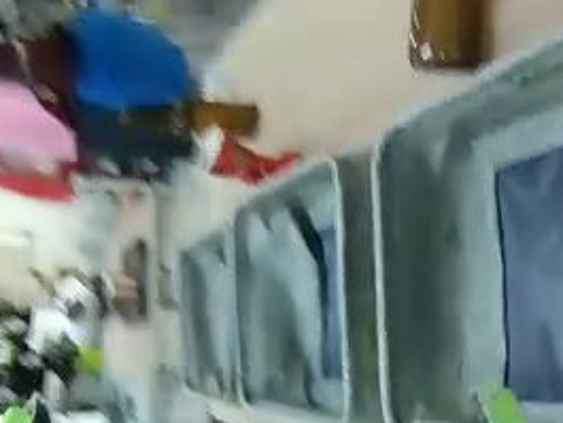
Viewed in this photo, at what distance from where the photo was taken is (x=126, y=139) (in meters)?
2.76

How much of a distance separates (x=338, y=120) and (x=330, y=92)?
1.52 inches

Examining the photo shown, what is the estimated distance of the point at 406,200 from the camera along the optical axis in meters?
0.55

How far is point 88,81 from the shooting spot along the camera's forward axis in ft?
7.76

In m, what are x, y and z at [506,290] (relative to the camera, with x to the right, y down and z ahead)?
(0.157, 0.054, 0.520)

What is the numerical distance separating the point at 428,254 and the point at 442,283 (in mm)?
25

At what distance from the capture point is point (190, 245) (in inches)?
44.14

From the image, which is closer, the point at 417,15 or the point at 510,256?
the point at 510,256

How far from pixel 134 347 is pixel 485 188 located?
2293mm

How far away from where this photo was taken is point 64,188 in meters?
3.22

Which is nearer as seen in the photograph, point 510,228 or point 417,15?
point 510,228

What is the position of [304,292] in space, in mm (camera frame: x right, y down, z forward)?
(26, 87, 827)

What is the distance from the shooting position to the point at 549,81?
428 millimetres

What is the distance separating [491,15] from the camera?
563 mm

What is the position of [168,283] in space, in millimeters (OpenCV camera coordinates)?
(-389, 251, 2645)

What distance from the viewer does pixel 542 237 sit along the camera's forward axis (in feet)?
1.60

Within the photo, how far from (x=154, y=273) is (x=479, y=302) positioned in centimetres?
212.3

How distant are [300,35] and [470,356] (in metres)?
0.52

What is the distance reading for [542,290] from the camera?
0.49 m

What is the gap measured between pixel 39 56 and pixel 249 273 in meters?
1.71
